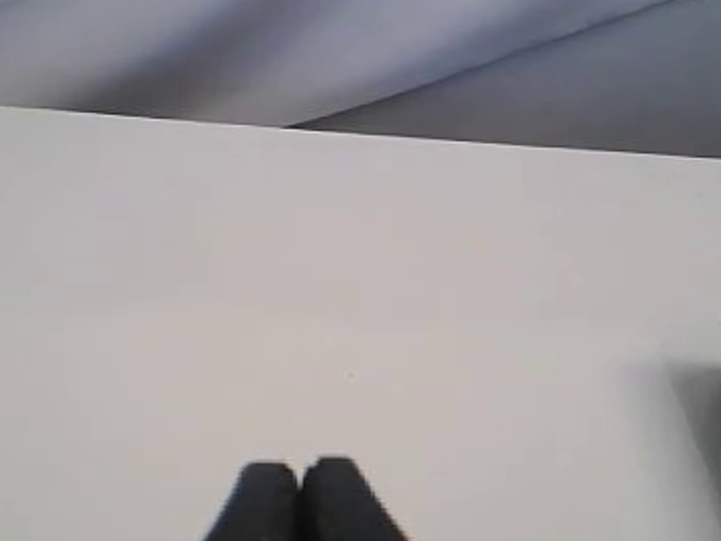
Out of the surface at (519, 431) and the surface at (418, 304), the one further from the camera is the surface at (418, 304).
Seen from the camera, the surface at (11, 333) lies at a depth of 471 millimeters.
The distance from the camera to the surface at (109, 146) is 660 millimeters.
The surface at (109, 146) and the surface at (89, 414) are 282 millimeters apart.
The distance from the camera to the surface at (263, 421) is 429 millimeters.
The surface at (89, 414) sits 423 millimeters from the camera.
